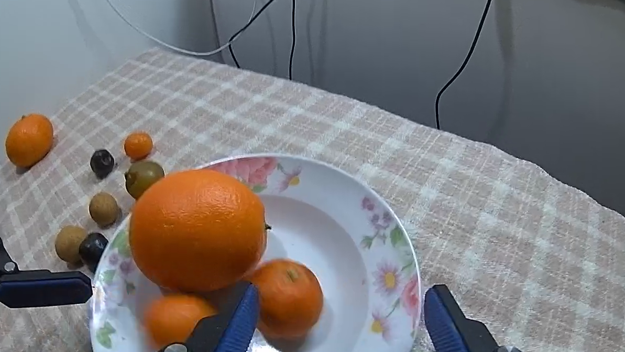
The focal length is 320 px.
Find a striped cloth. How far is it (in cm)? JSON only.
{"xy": [565, 281], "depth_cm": 18.0}
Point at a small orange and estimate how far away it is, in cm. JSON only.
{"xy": [288, 286], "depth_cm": 14.3}
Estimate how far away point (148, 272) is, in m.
0.14
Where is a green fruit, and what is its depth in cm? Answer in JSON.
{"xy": [142, 174], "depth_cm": 20.7}
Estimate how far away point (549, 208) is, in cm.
22.2
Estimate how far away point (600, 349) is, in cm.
14.5
